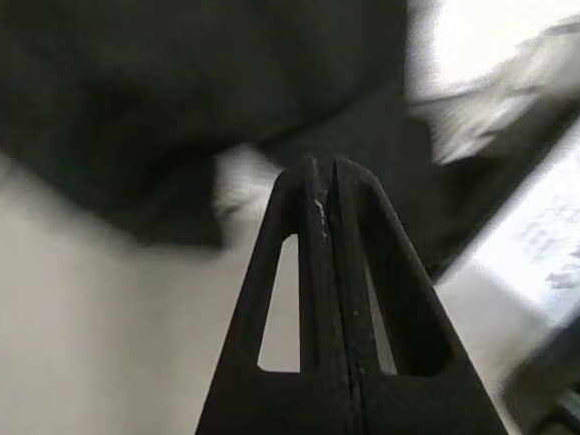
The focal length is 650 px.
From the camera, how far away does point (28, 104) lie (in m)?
0.395

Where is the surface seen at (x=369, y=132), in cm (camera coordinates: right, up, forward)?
(5.0, 5.3, 40.6)

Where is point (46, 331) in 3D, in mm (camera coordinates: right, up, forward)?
(-287, -134, 776)

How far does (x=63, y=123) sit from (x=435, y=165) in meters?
0.238

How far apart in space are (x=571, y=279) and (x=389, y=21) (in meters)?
0.283

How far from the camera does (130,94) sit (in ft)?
1.327

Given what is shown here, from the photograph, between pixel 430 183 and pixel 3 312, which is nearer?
pixel 430 183

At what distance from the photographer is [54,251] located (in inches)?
29.85

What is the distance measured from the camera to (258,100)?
40.7 cm

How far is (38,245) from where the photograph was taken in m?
0.757

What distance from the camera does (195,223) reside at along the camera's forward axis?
43.7cm

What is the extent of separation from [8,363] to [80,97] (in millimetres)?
499

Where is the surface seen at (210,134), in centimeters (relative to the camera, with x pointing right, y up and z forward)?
(-4.9, 5.3, 41.5)

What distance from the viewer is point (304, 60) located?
0.402 meters

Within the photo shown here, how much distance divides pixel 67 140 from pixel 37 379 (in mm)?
487

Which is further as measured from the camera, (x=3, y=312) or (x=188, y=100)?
(x=3, y=312)

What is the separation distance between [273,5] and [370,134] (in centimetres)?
9.8

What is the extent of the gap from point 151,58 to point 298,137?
0.102m

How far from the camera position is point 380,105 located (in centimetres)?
40.6

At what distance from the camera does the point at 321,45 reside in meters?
0.400

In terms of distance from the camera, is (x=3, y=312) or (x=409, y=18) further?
(x=3, y=312)
